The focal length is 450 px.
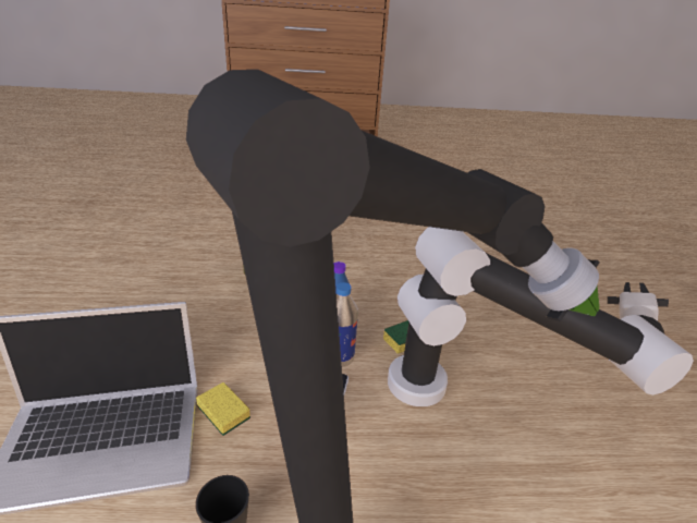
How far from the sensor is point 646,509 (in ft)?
2.419

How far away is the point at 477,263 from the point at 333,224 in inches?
21.77

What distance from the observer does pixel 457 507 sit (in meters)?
0.723

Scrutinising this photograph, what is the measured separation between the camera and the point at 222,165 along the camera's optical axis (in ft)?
0.673

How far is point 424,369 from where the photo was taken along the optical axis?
0.872m

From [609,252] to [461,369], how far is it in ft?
2.776

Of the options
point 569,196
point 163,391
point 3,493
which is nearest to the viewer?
point 3,493

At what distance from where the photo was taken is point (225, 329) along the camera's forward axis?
105.8 centimetres

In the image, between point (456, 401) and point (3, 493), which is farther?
point (456, 401)

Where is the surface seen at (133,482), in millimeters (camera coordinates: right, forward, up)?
(-342, 715, -350)

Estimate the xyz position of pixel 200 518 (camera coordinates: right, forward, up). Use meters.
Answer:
(-0.195, 0.594, -0.338)

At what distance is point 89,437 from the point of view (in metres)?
0.778

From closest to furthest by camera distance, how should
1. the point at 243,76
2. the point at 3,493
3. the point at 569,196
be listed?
1. the point at 243,76
2. the point at 3,493
3. the point at 569,196

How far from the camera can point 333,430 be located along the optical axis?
0.353 m

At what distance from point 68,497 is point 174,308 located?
323mm

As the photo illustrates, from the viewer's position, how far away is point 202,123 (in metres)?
0.230

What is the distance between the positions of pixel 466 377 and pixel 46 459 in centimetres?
78.9

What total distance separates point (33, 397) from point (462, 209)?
854mm

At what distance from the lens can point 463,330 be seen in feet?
3.621

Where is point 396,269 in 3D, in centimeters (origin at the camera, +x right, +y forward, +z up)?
(14.3, 132.8, -2.4)

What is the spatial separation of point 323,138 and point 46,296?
3.893 ft

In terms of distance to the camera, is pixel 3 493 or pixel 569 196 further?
pixel 569 196
